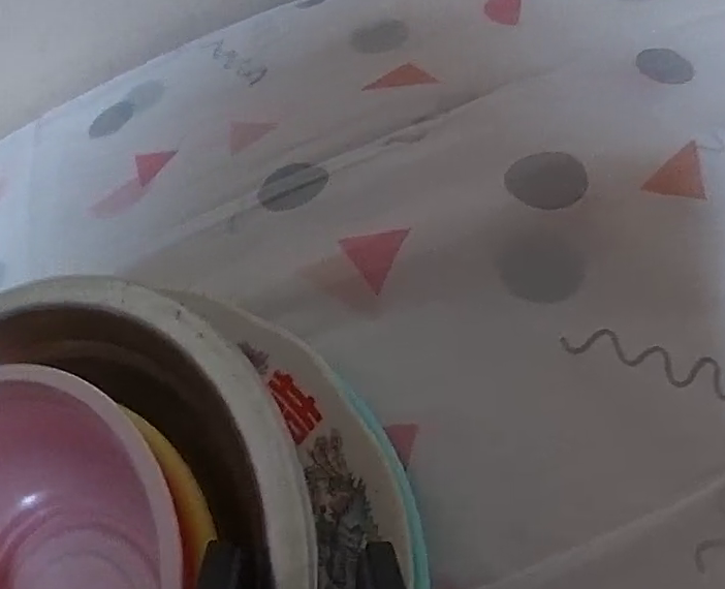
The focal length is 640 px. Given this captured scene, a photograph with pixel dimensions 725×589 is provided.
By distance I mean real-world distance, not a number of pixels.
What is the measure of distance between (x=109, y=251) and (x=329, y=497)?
0.596 feet

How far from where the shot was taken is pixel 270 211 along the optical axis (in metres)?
0.25

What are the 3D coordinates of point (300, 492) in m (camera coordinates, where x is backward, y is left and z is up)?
(-0.117, 0.012, -0.037)

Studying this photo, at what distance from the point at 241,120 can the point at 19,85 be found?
179 mm

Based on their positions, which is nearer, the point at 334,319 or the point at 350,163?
the point at 334,319

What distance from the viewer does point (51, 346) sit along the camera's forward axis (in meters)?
0.16

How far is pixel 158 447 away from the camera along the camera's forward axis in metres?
0.13

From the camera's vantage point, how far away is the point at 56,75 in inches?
14.22

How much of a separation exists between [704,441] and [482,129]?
5.71 inches

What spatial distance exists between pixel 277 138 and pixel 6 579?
0.21 metres

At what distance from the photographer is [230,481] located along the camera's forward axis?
0.13 meters

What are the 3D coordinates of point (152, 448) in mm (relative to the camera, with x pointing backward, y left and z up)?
(-128, 45, -32)

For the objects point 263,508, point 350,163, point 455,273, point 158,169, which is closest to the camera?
point 263,508

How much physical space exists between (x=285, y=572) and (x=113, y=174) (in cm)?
25.2

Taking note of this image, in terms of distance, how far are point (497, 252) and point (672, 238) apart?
61 mm

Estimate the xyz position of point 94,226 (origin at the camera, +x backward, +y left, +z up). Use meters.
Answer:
(-0.280, 0.124, 0.034)

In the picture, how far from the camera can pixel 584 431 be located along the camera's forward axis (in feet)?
0.55

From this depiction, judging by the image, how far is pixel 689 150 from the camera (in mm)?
214

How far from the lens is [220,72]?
1.082ft

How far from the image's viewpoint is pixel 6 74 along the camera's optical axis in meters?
0.34

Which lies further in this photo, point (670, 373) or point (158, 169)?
point (158, 169)

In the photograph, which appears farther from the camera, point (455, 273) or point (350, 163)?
point (350, 163)

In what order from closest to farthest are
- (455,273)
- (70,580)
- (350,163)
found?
(70,580), (455,273), (350,163)
